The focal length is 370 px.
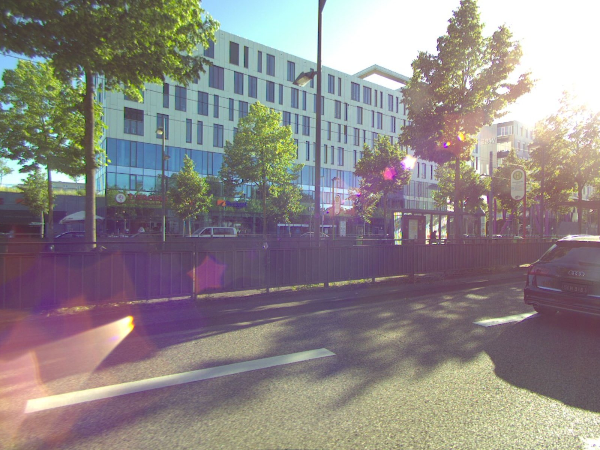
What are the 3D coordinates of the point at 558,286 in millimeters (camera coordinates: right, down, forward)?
(3607, 823, 5216)

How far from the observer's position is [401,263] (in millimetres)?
9282

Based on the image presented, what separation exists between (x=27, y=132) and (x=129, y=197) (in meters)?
28.0

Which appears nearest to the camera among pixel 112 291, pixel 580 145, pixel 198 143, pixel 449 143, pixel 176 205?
pixel 112 291

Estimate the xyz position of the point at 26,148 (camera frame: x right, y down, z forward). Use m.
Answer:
(-11.42, -3.06, 15.19)

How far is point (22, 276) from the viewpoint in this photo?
4716 mm

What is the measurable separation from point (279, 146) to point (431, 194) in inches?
758

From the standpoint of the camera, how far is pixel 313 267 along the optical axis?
7596mm

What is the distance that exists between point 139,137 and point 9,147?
2806cm

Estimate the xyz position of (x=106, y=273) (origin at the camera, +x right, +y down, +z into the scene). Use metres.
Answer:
(-2.81, 0.67, 5.31)

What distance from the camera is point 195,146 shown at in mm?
43731

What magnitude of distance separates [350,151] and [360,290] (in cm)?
5275

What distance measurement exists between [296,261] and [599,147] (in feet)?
54.8

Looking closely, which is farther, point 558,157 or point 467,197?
point 467,197

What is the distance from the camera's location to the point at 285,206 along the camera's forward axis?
1372 inches

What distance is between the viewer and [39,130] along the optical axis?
45.3 ft

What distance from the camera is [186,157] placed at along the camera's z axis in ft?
98.4

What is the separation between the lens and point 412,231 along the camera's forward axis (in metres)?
28.9

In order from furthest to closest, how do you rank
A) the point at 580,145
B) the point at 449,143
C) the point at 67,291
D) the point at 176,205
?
the point at 176,205, the point at 580,145, the point at 449,143, the point at 67,291

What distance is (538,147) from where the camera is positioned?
692 inches

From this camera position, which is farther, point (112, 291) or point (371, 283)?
point (371, 283)

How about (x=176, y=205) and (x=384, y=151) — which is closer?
(x=384, y=151)

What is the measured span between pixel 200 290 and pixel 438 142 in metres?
8.10
